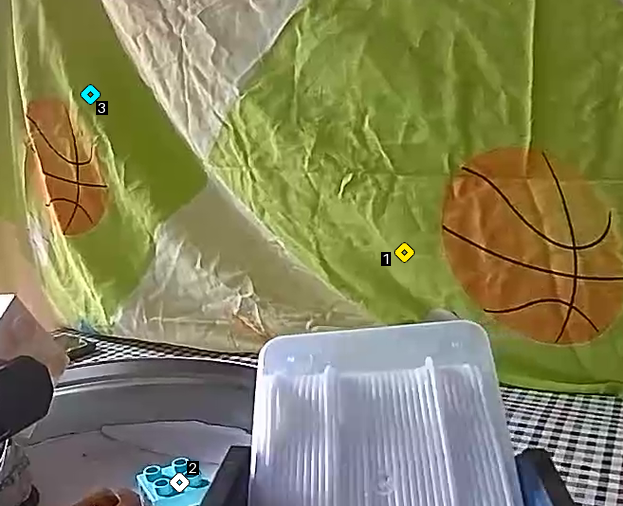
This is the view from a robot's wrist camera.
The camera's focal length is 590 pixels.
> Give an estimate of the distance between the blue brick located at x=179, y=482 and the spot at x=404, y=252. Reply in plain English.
Best guess: 28.6 cm.
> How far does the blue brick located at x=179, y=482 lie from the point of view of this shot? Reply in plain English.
Looks like 26.5 cm.
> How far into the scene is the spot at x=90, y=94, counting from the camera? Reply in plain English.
About 61.2 cm.
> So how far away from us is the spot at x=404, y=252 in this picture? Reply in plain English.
48.5 cm.
